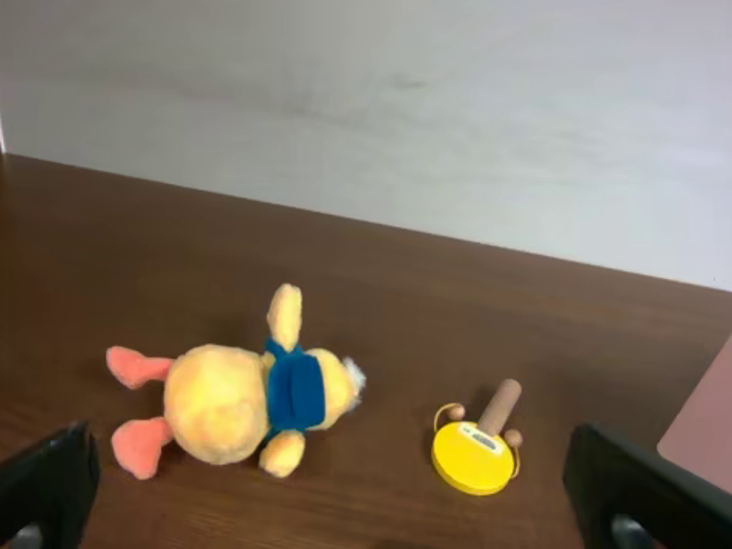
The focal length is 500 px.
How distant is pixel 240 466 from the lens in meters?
0.289

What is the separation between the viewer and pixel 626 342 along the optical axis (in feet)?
1.577

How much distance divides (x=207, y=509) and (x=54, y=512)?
0.204 metres

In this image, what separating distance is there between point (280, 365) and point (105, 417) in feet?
0.392

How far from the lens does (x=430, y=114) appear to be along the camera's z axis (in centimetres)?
56.9

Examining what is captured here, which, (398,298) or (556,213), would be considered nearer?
(398,298)

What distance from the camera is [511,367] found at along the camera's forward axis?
41.7 centimetres

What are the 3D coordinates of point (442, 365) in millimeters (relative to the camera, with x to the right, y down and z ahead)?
(61, 73, 404)

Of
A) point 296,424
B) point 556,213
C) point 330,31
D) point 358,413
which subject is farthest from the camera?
point 556,213

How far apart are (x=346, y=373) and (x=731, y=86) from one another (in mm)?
499

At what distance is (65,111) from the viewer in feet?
2.041

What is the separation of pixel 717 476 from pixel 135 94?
67.3cm

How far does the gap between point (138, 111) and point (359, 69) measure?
0.934ft

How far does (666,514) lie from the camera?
71mm

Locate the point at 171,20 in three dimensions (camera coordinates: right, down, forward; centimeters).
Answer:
(-22.5, -29.3, 55.9)

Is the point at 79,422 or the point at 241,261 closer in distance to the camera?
the point at 79,422

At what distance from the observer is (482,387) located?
389 mm

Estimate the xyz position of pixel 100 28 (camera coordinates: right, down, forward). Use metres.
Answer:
(-0.317, -0.294, 0.572)

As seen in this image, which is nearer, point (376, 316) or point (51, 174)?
point (376, 316)

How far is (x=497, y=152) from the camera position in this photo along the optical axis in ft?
1.901

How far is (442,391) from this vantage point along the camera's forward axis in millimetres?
376

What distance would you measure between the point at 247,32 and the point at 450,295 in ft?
1.211

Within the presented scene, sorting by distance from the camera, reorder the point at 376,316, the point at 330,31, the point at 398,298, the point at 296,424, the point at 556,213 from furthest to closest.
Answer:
1. the point at 556,213
2. the point at 330,31
3. the point at 398,298
4. the point at 376,316
5. the point at 296,424
